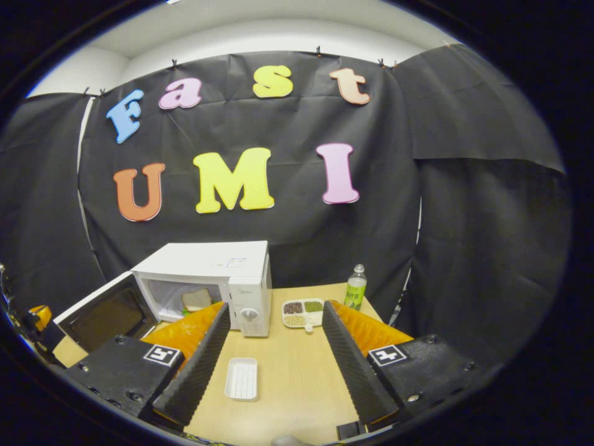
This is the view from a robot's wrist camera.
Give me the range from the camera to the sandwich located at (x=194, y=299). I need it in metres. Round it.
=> 0.56
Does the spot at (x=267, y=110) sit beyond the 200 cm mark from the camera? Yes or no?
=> No.
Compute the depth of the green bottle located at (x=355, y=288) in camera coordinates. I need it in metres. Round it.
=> 0.57
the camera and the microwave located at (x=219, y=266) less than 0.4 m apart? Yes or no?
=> No.
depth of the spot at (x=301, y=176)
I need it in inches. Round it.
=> 33
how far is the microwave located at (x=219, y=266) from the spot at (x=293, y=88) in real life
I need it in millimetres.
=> 916
